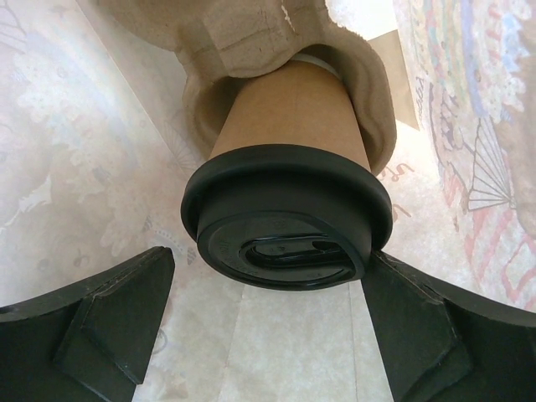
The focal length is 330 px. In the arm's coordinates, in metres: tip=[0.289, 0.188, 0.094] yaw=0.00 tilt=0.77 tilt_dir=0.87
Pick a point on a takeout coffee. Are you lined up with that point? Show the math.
Takeout coffee: pixel (289, 160)
Going straight down, the gripper lands at: (259, 241)
Gap right in the image ≈ -0.008 m (measured in the arm's xy plane; from this camera angle, the point appears right of the landing spot)
Gap up in the image ≈ 0.043 m
Image right, in the arm's axes = (cos(yaw), sin(yaw)) = (cos(0.00), sin(0.00)) = (1.000, 0.000)
Image up, in the arm's axes = (-sin(yaw), cos(yaw)) = (0.000, 1.000)
Move = gap right × image right + gap up × image up = -0.008 × (1.000, 0.000) + 0.043 × (0.000, 1.000) = (-0.008, 0.043) m
Target = tip + move = (0.289, 0.188) + (-0.008, 0.043) = (0.281, 0.231) m
Length of the move = √((-0.008)² + 0.043²) = 0.044 m
Lined up (within 0.02 m)? 0.044 ≥ 0.02, so no
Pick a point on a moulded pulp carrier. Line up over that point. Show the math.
Moulded pulp carrier: pixel (250, 41)
Going straight down, the gripper lands at: (259, 241)
Gap right in the image ≈ 0.007 m (measured in the arm's xy plane; from this camera angle, the point appears left of the landing spot)
Gap up in the image ≈ 0.086 m
Image right, in the arm's axes = (cos(yaw), sin(yaw)) = (cos(0.00), sin(0.00)) = (1.000, 0.000)
Image up, in the arm's axes = (-sin(yaw), cos(yaw)) = (0.000, 1.000)
Move = gap right × image right + gap up × image up = 0.007 × (1.000, 0.000) + 0.086 × (0.000, 1.000) = (0.007, 0.086) m
Target = tip + move = (0.289, 0.188) + (0.007, 0.086) = (0.296, 0.274) m
Length of the move = √(0.007² + 0.086²) = 0.086 m
Already lined up (within 0.02 m)? 0.086 ≥ 0.02, so no
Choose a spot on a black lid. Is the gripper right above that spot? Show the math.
Black lid: pixel (285, 226)
Going straight down, the gripper lands at: (259, 241)
Gap right in the image ≈ -0.009 m (measured in the arm's xy plane; from this camera angle, the point appears right of the landing spot)
Gap up in the image ≈ 0.020 m
Image right, in the arm's axes = (cos(yaw), sin(yaw)) = (cos(0.00), sin(0.00)) = (1.000, 0.000)
Image up, in the arm's axes = (-sin(yaw), cos(yaw)) = (0.000, 1.000)
Move = gap right × image right + gap up × image up = -0.009 × (1.000, 0.000) + 0.020 × (0.000, 1.000) = (-0.009, 0.020) m
Target = tip + move = (0.289, 0.188) + (-0.009, 0.020) = (0.280, 0.208) m
Length of the move = √((-0.009)² + 0.020²) = 0.022 m
Lined up (within 0.02 m)? 0.022 ≥ 0.02, so no
